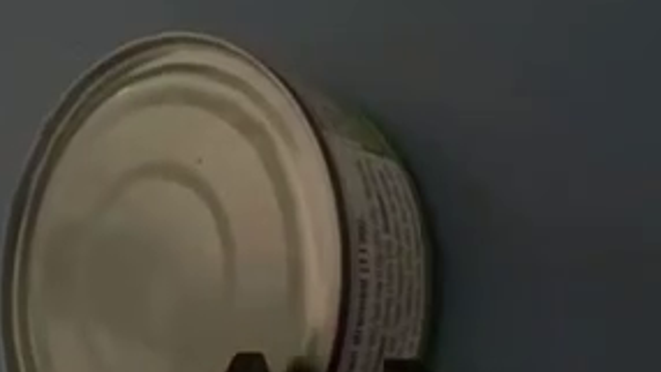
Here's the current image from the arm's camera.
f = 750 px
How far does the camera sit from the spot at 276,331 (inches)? ~4.2 in
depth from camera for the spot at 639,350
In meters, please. ~0.110 m
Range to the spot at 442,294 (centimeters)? ~12.9 cm
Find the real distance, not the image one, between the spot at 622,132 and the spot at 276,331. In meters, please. ~0.060 m
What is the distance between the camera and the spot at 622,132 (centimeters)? ~11.6 cm
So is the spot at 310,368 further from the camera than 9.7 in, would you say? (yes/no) no
